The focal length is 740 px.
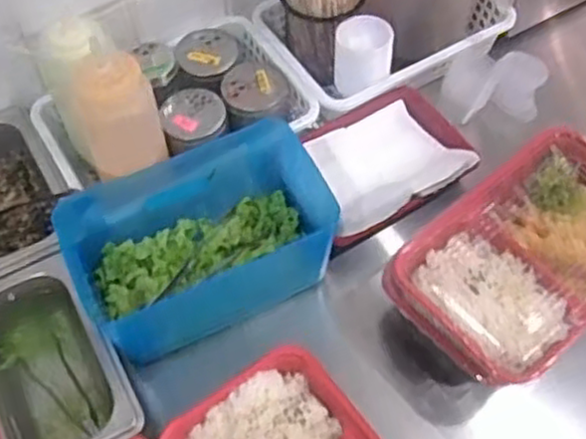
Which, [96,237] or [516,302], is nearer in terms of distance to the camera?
[516,302]

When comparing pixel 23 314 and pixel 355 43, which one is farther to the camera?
pixel 355 43

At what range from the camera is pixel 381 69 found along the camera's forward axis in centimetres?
74.2

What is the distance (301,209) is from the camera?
67.4 centimetres

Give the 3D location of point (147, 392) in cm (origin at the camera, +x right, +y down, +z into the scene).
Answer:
(-13.5, 16.1, 69.0)

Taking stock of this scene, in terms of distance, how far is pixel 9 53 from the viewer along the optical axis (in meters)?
0.67

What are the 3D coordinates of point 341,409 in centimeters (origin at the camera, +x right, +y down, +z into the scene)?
(3.8, 14.7, 57.2)

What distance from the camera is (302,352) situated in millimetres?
590

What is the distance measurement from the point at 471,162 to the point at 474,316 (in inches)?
6.78

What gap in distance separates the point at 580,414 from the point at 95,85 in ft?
1.56

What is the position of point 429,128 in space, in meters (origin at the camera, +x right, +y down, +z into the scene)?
(0.137, -0.091, 0.732)

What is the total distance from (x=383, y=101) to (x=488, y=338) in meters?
0.30

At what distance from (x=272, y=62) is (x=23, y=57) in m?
0.24

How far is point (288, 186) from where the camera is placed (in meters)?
0.68

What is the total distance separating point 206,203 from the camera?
717 mm

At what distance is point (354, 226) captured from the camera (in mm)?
644

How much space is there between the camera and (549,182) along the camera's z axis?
632 mm

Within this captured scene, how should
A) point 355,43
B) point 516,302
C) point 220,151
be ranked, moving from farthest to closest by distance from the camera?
point 355,43 > point 220,151 > point 516,302

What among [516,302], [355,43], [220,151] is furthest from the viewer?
[355,43]

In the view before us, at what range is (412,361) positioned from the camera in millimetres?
661

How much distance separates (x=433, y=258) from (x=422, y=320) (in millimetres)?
52

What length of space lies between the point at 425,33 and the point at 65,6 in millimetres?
361
